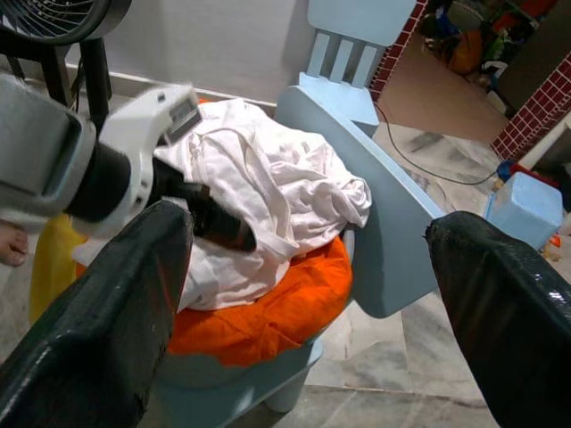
Nearer to camera: the surface at column 256, row 111, or the white garment at column 277, row 187?

the white garment at column 277, row 187

Camera-to-surface at column 288, row 340 range? Give it in mm. No need to be exact. Spell it out.

three hundred seventy-six millimetres

Distance, the surface at column 105, row 161 to the surface at column 288, row 340? Give it in mm. No need to be exact. Spell it out.

two hundred sixty millimetres

quick q: the surface at column 300, row 22 farther from cam than the surface at column 252, row 193? (yes/no)

yes

Estimate the distance between the camera and the surface at column 105, row 161. Give it in mm. No need to be exact. Spell it out.

two hundred two millimetres

What's the camera depth reading for the surface at column 254, row 109? Give it in mm. No need to be exact. Spell it out.

five hundred fifteen millimetres

I'm wondering how far the surface at column 254, row 109 is from the white garment at column 277, row 187. Give it in mm. No need to be exact. Spell it out.

one hundred seventy-five millimetres

